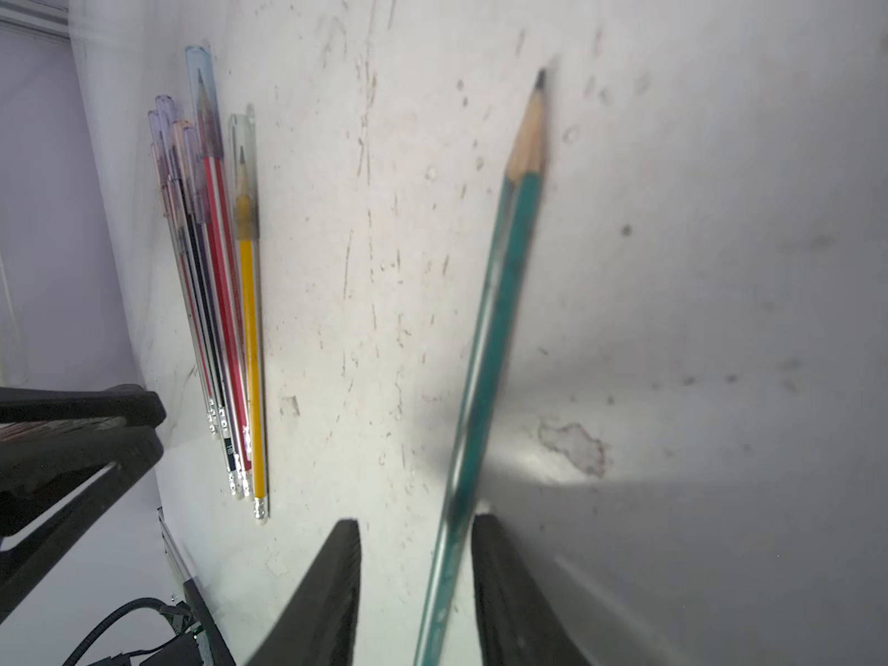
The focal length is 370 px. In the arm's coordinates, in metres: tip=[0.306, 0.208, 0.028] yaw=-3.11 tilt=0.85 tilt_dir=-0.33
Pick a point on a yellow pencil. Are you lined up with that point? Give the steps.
Yellow pencil: pixel (243, 206)
Going straight down, the gripper lands at: (447, 515)
Gap right in the picture ≈ -0.116 m
Gap up in the picture ≈ 0.084 m
Picture right, in the arm's axes = (cos(yaw), sin(yaw)) = (cos(-3.11), sin(-3.11)) = (-1.000, -0.032)
Picture up, in the arm's axes = (-sin(yaw), cos(yaw)) = (0.032, -1.000)
Move = gap right × picture right + gap up × picture up = -0.116 × (-1.000, -0.032) + 0.084 × (0.032, -1.000) = (0.119, -0.080) m
Target = tip + move = (0.306, 0.208) + (0.119, -0.080) = (0.425, 0.128) m
Length of the move = √(0.119² + (-0.080)²) = 0.143 m
Lined up (within 0.02 m)? 0.143 ≥ 0.02, so no
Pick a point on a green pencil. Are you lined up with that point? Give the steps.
Green pencil: pixel (521, 190)
Going straight down, the gripper lands at: (447, 515)
Gap right in the picture ≈ 0.018 m
Gap up in the picture ≈ 0.078 m
Picture right, in the arm's axes = (cos(yaw), sin(yaw)) = (cos(-3.11), sin(-3.11)) = (-1.000, -0.032)
Picture up, in the arm's axes = (-sin(yaw), cos(yaw)) = (0.032, -1.000)
Move = gap right × picture right + gap up × picture up = 0.018 × (-1.000, -0.032) + 0.078 × (0.032, -1.000) = (-0.016, -0.079) m
Target = tip + move = (0.306, 0.208) + (-0.016, -0.079) = (0.290, 0.129) m
Length of the move = √((-0.016)² + (-0.079)²) = 0.081 m
Lined up (within 0.02 m)? 0.081 ≥ 0.02, so no
